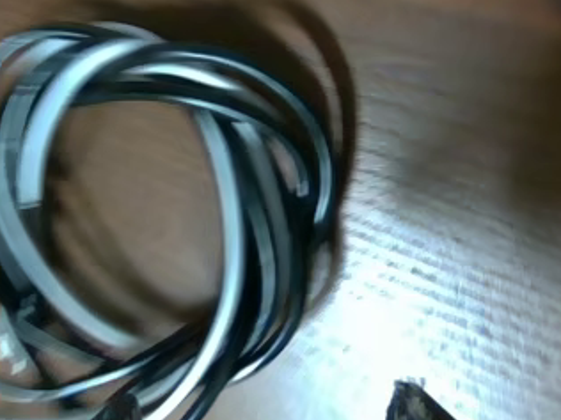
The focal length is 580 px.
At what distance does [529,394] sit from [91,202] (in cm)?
13.2

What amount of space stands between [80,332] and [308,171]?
0.100 metres

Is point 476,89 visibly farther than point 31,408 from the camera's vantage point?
No

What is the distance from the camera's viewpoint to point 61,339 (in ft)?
0.603

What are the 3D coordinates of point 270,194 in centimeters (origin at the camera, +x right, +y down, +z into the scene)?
(-0.2, -0.4, 13.3)

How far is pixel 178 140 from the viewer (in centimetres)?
15.5

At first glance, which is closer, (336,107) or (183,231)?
(336,107)

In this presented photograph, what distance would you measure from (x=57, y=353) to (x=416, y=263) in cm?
12.5

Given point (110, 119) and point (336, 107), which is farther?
point (110, 119)

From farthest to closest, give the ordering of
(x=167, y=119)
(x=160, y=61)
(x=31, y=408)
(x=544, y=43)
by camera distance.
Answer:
1. (x=31, y=408)
2. (x=167, y=119)
3. (x=160, y=61)
4. (x=544, y=43)

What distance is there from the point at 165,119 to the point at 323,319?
0.068 metres

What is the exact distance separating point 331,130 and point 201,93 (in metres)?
0.031

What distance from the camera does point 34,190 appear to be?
162 mm

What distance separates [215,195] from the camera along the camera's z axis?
154 mm

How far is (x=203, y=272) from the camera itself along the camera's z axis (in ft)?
0.534

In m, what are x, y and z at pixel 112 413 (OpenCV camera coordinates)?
(-0.027, 0.033, 0.090)

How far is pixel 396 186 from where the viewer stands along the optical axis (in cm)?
13.1

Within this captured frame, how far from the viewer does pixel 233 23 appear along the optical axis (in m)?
0.139

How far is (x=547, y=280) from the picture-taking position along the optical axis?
4.75 inches

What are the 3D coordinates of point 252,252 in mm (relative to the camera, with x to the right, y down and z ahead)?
(-7, 10, 137)

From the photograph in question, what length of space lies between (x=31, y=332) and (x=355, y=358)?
107 mm

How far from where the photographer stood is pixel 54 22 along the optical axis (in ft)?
0.541

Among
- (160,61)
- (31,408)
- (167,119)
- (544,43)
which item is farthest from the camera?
(31,408)
